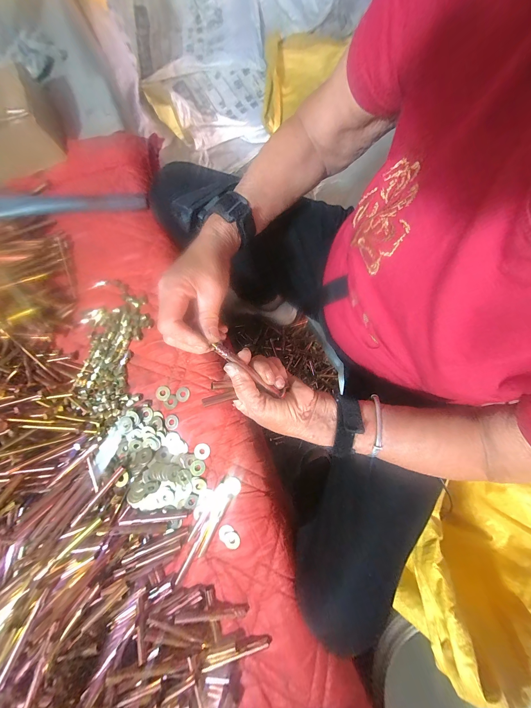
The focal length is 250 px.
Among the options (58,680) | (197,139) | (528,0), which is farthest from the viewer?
(197,139)

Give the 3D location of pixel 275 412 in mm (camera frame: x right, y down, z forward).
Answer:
(10, 62, 268)

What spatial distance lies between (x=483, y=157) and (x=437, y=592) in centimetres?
48.1

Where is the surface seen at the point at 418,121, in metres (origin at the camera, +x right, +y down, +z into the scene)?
(0.118, -0.179, 0.195)

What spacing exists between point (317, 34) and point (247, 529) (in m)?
1.593

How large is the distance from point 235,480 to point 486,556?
0.510 meters

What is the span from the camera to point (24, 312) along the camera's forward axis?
0.405 m

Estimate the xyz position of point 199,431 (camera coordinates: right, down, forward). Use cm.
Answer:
(-9.8, 11.4, 37.4)

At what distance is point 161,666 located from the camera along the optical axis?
1.014 ft

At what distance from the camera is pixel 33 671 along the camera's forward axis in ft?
0.927

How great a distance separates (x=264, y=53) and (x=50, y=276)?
3.688 feet

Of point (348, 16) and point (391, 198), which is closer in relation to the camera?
point (391, 198)

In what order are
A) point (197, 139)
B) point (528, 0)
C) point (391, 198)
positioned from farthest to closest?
point (197, 139) > point (391, 198) > point (528, 0)

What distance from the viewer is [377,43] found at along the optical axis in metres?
0.202

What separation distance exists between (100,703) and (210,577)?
149 millimetres

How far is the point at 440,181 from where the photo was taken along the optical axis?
18.9cm

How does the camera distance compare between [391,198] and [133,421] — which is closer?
[391,198]

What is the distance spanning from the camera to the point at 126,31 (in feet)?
2.606

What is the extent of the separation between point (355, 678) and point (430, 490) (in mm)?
258

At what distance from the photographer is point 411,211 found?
0.211 meters

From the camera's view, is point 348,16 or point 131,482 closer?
point 131,482

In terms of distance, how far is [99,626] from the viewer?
0.312 m

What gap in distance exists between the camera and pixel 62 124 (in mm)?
450
